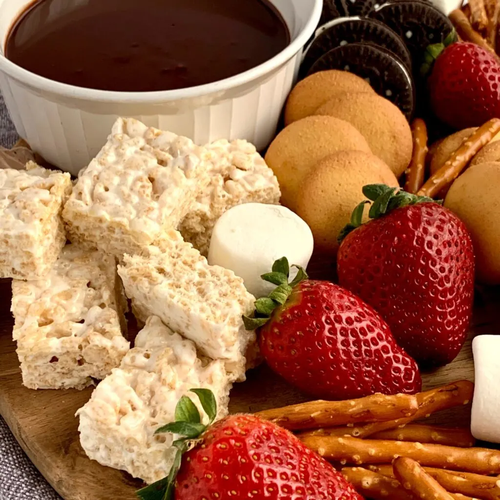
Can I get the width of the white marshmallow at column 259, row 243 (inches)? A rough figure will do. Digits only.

1

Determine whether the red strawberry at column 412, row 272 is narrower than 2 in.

yes

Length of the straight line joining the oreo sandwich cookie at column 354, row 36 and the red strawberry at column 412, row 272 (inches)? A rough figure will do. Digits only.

5

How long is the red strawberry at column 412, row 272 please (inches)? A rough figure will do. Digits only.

2

